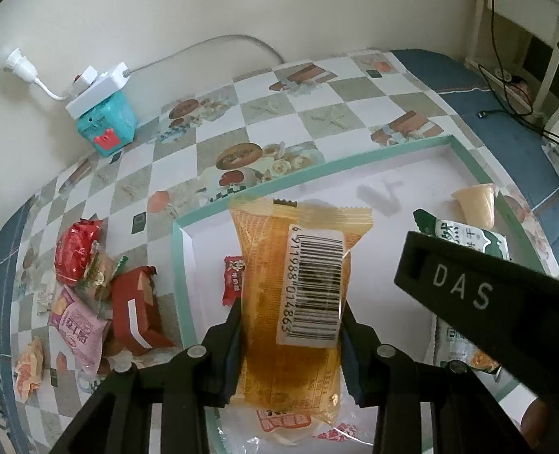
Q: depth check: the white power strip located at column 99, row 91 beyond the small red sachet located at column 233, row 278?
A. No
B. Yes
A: B
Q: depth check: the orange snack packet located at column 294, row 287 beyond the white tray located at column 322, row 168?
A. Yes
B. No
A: B
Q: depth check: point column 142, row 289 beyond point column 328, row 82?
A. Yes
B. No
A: B
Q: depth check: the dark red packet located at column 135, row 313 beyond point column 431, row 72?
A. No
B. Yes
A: A
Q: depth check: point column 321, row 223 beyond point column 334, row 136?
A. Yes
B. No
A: B
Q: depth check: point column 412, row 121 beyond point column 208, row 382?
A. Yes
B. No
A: A
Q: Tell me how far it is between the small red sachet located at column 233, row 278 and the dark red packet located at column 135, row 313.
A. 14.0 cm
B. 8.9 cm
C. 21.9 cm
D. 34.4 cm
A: B
